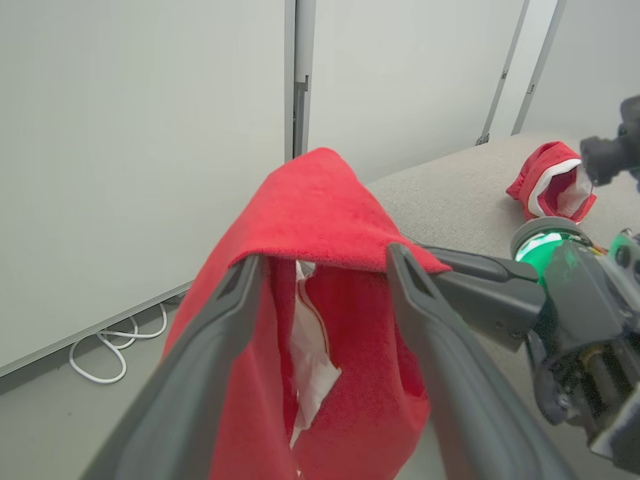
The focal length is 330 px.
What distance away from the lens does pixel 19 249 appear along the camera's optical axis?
20.32 inches

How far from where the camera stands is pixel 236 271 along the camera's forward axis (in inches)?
3.68

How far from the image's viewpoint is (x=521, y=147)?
817mm

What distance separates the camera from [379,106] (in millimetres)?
923

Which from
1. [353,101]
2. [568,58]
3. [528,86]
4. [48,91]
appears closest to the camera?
[48,91]

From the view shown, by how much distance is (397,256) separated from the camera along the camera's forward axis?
9.3cm

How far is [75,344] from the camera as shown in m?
0.708

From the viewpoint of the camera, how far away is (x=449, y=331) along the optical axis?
0.068 meters

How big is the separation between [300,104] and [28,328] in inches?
27.07

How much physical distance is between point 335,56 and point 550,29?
3.285 feet

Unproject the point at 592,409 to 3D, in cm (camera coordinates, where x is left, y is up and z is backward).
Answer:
(-8.3, -5.2, -9.3)

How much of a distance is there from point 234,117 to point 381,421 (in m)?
0.633

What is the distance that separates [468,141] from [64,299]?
4.883 ft

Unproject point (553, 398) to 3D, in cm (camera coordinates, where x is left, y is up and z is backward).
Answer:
(-8.0, -5.4, -10.6)

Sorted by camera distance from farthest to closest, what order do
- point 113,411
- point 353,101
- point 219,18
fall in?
point 353,101 > point 113,411 > point 219,18

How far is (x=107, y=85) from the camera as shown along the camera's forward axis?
1.618 feet

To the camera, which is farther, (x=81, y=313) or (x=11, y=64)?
(x=81, y=313)

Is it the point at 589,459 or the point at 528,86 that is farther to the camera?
the point at 528,86

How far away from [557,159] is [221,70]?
56.8cm

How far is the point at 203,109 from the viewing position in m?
0.607

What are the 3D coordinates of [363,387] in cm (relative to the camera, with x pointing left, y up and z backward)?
(-2.1, -7.0, -15.6)

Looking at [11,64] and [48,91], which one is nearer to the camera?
[11,64]

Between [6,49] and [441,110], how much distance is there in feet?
3.771
